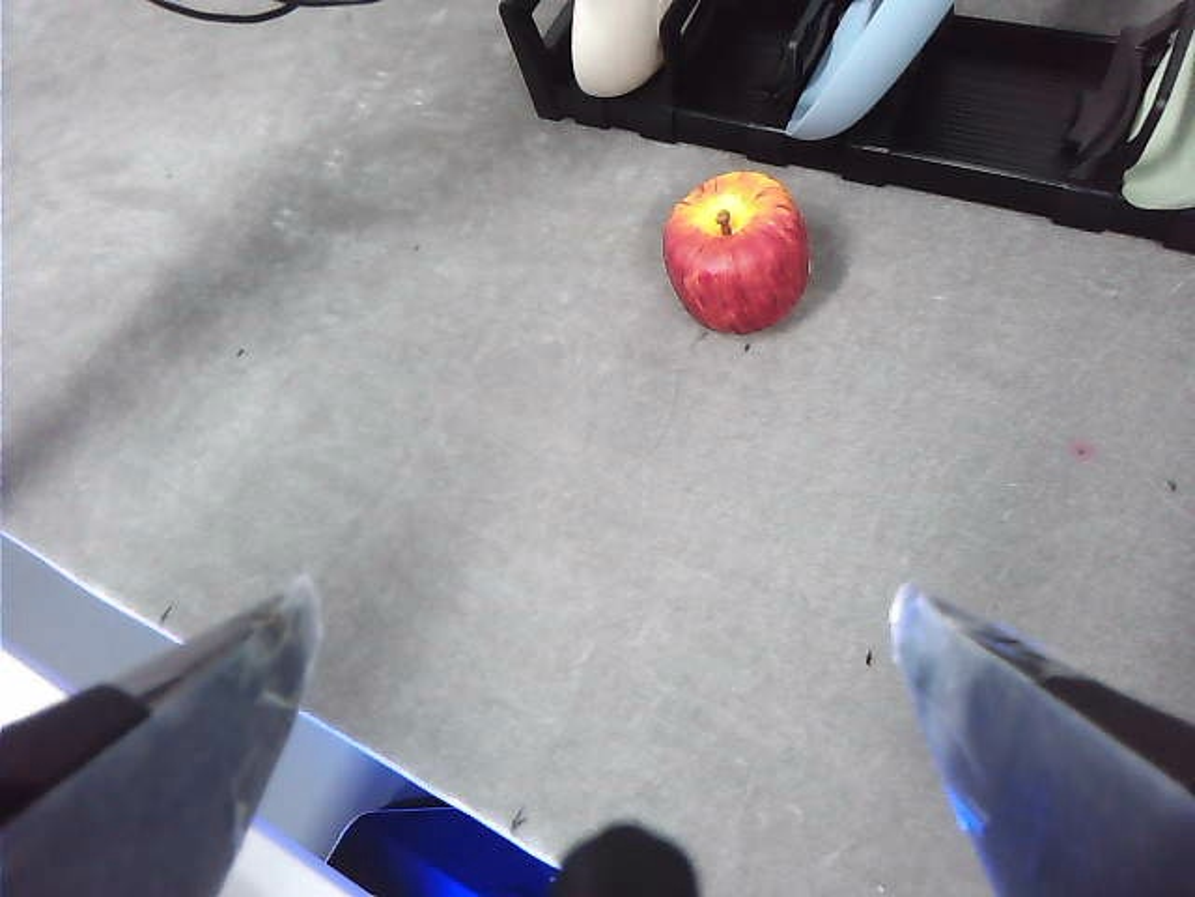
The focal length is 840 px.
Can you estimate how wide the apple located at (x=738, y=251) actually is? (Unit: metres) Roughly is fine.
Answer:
0.07 metres
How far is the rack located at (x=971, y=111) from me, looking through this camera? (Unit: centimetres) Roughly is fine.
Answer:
46 centimetres
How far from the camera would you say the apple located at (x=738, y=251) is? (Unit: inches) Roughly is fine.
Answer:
15 inches
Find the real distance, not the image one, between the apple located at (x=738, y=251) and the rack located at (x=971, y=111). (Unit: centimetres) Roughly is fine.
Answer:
18 centimetres
